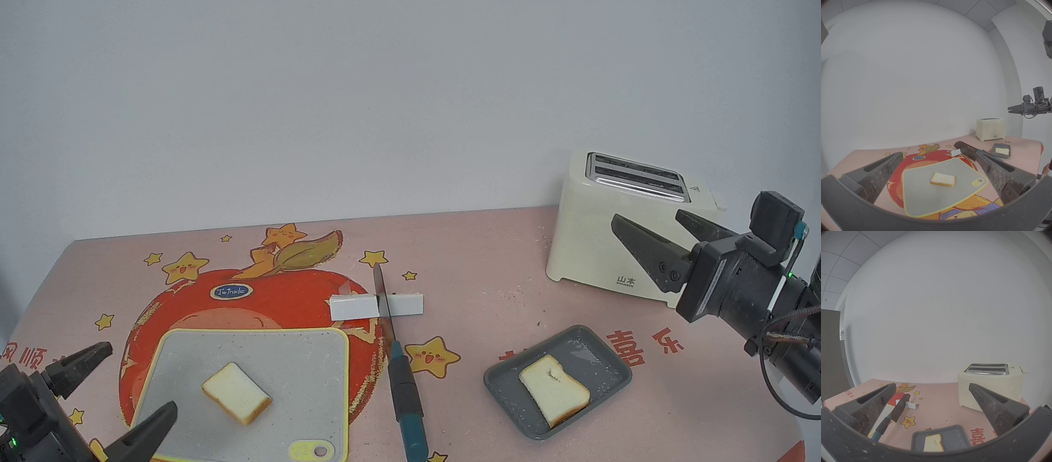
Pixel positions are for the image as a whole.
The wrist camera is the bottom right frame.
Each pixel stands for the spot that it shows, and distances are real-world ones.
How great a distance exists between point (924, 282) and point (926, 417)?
30.97 inches

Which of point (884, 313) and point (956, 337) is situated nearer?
point (956, 337)

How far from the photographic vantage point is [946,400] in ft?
1.088

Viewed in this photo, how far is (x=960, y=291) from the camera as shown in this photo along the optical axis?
425 millimetres

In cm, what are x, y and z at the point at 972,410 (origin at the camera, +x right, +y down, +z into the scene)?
(14.5, 25.0, 23.8)

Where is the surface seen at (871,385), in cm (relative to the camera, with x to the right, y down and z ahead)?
(-60.3, 36.0, 53.9)

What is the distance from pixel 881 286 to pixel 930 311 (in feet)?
2.223

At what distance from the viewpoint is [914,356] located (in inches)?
21.08

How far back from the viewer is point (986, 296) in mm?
392

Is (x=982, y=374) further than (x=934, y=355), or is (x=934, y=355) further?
(x=934, y=355)

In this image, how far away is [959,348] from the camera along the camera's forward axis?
1.506 feet

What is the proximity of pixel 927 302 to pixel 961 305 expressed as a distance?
0.226 m

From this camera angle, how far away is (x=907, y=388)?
0.490 m

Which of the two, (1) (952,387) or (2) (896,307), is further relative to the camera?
(2) (896,307)

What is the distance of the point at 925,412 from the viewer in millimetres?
266

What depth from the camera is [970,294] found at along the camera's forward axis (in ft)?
1.360

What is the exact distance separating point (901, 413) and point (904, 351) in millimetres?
403
